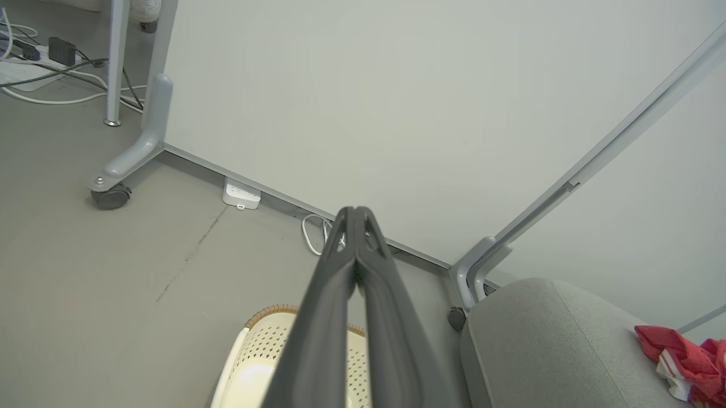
What's the camera depth reading for the spot at column 476, row 199?
[A] 0.470 m
[B] 0.775 m
B

From this vantage point, how far off is the spot at column 225, row 277?
[A] 0.587 m
[B] 0.356 m
[C] 0.966 m
A

Tell me the distance from the viewpoint to the spot at column 227, row 348.
[A] 1.451 m
[B] 2.498 m
[C] 0.490 m
[D] 0.843 m
C

